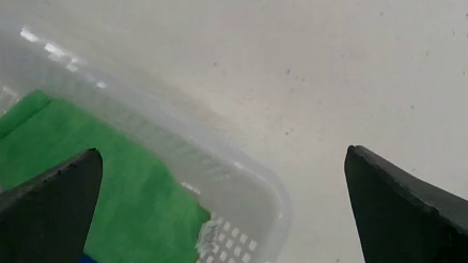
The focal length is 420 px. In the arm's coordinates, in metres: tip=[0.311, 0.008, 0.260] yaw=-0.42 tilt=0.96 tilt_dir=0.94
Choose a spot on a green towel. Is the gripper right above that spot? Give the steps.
Green towel: pixel (149, 219)
Where the gripper would land: (165, 134)
Offset right in the image ≈ -0.010 m
Offset up in the image ≈ -0.064 m
Image right, in the arm's axes = (cos(yaw), sin(yaw)) = (cos(-0.42), sin(-0.42)) = (0.913, -0.408)
Image up, in the arm's axes = (-sin(yaw), cos(yaw)) = (0.408, 0.913)
Move = offset right · image right + offset up · image up = -0.010 · (0.913, -0.408) + (-0.064) · (0.408, 0.913) = (-0.035, -0.054) m
Goal = tip + move = (0.311, 0.008) + (-0.035, -0.054) = (0.276, -0.046) m
Distance to move = √((-0.035)² + (-0.054)²) = 0.064 m
Lined up (within 0.02 m)? 0.064 ≥ 0.02, so no
